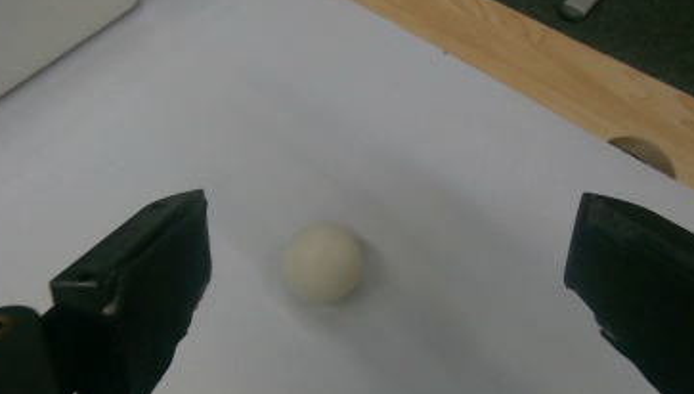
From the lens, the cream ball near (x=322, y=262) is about 20.2 cm away.
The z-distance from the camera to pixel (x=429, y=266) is 23.8 cm.
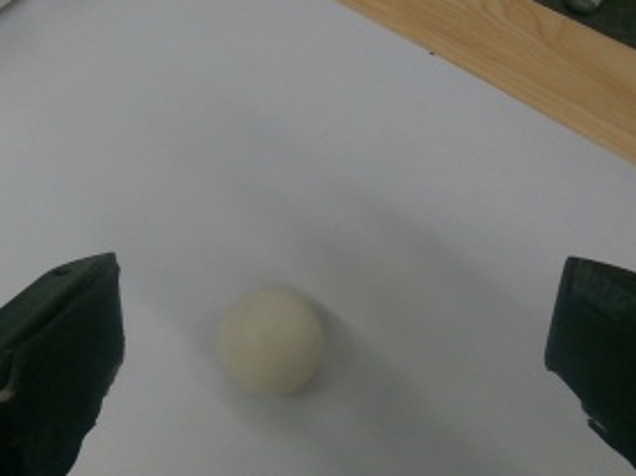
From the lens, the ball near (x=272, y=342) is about 17.5 cm away.
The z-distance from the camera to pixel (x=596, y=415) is 8.2 cm.
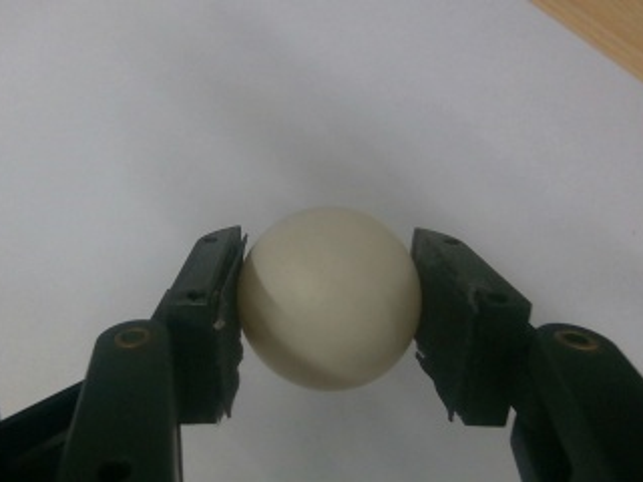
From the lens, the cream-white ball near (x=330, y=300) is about 7.8 cm away.
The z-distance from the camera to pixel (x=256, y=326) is 8.6 cm.
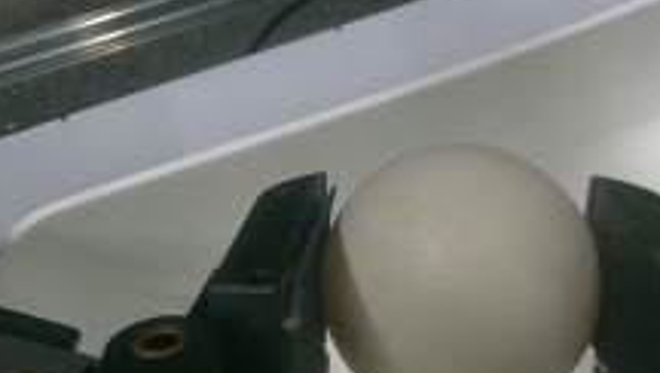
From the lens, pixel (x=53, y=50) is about 115.6 cm away.
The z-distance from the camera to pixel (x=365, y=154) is 19.9 cm.
